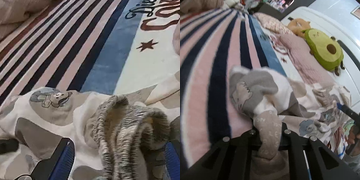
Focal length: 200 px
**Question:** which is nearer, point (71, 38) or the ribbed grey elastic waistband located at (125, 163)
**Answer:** the ribbed grey elastic waistband located at (125, 163)

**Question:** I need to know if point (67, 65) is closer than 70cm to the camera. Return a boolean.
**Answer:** true

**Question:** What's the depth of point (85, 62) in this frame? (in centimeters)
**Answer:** 40.0cm

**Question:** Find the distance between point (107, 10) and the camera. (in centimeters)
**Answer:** 57.9cm

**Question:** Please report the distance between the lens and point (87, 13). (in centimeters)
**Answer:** 62.8cm

